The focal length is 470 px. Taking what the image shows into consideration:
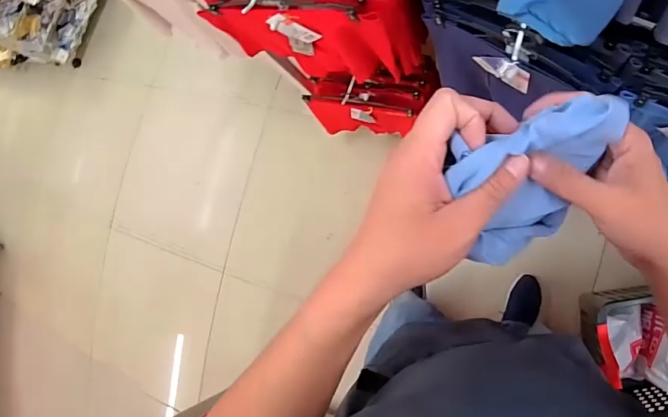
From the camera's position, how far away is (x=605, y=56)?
56.4 cm

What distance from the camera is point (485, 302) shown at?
131.4cm

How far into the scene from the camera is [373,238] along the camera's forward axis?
283 millimetres

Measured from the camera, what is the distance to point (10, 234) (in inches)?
79.19

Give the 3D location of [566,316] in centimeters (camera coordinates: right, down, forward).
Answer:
(69.3, 32.8, 126.5)

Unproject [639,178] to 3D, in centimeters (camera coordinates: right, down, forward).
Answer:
(19.2, -2.1, 25.2)

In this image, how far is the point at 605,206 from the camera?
25.9 centimetres

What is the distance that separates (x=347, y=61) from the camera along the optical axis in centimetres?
82.5

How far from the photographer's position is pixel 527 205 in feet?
0.997

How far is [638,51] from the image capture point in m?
0.522

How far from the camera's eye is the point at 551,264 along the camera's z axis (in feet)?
4.187
